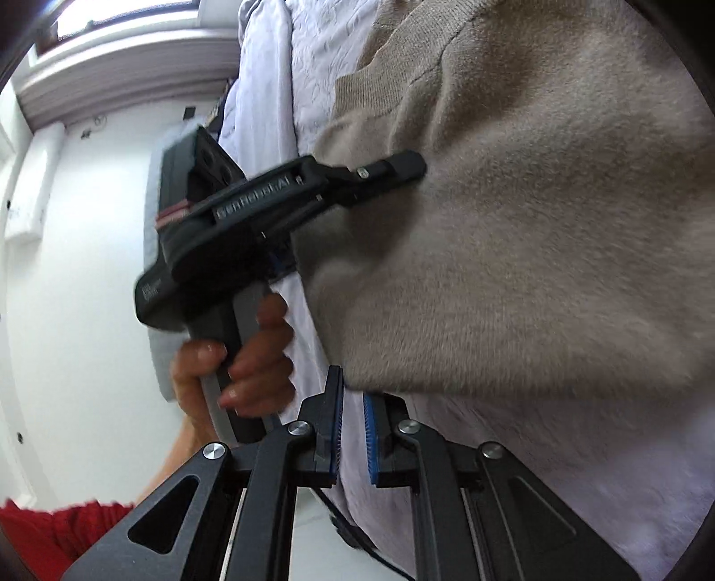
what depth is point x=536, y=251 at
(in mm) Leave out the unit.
80

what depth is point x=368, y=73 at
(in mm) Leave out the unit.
147

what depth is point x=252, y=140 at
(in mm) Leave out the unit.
515

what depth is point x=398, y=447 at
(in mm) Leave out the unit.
72

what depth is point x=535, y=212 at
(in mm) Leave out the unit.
80

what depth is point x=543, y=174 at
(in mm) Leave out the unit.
72

